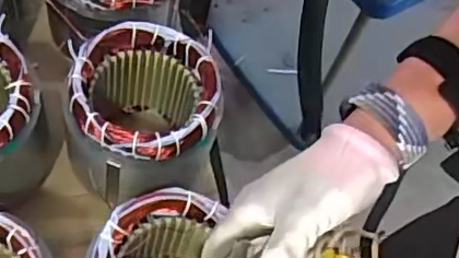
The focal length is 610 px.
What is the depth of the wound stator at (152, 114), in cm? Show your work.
Endpoints: (126, 21), (126, 201)
Real size ~ 18.9 cm
Size in the image = 201 - 21 = 180 px
Depth = focal length * real size / size in the image = 610 * 18.9 / 180 = 64.0 cm
